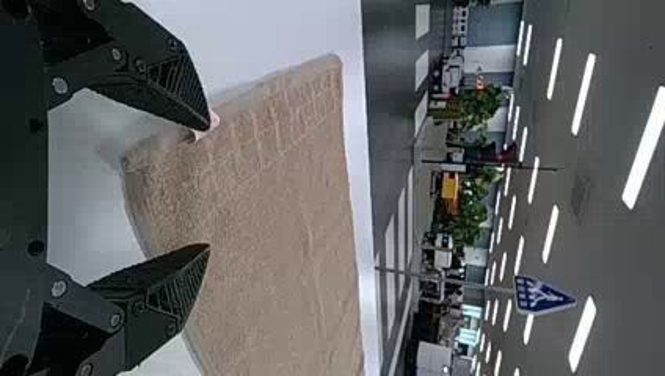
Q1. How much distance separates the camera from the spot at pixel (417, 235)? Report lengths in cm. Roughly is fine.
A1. 810 cm

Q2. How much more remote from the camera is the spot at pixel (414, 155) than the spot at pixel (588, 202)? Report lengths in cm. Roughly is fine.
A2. 203 cm

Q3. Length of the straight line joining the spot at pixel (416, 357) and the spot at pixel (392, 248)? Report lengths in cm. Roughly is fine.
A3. 406 cm

